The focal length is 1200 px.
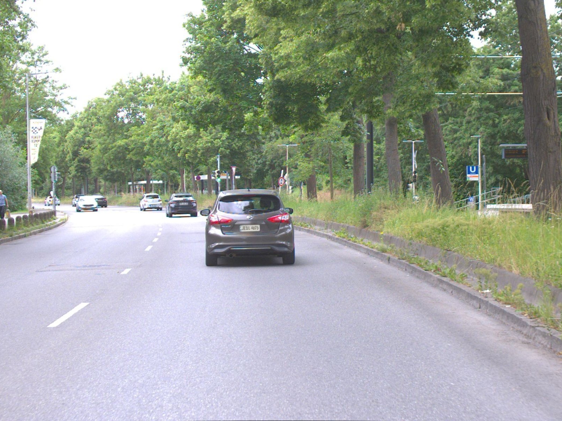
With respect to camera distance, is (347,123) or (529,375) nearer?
(529,375)

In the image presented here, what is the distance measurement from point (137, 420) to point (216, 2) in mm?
52593

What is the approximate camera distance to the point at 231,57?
190ft

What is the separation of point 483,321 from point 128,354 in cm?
463

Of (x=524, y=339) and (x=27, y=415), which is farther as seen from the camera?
(x=524, y=339)

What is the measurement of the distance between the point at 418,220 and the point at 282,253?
4.62 m

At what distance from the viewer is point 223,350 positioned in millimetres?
11640

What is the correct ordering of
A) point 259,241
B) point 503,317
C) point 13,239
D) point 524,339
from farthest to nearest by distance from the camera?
point 13,239 > point 259,241 > point 503,317 > point 524,339

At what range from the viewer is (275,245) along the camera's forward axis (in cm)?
2265

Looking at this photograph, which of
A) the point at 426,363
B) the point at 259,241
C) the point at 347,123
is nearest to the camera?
the point at 426,363

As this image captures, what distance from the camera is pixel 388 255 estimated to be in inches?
995

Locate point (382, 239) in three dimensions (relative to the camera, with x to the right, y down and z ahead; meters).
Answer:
(2.46, 0.70, 29.08)

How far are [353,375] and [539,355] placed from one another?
214cm

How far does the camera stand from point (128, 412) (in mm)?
8335

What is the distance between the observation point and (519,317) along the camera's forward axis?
13190 millimetres

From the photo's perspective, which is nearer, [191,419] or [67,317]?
[191,419]

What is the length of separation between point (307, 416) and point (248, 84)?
1992 inches

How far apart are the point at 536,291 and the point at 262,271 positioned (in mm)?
9246

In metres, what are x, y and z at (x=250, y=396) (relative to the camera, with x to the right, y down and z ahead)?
(-0.22, 1.37, 8.88)

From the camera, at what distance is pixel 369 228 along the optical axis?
32164mm

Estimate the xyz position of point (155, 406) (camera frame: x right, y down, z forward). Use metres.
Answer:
(-0.89, 1.39, 8.59)

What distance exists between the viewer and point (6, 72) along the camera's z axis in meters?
38.9

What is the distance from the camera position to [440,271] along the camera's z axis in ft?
64.0
